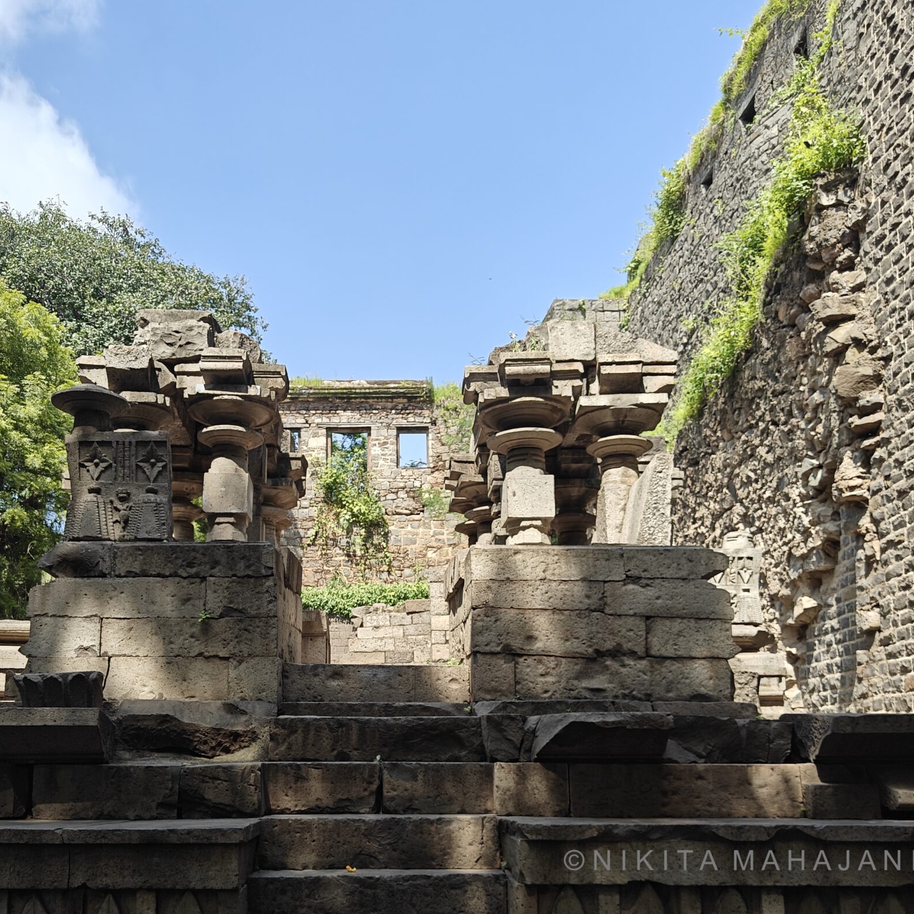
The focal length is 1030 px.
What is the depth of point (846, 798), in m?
4.342
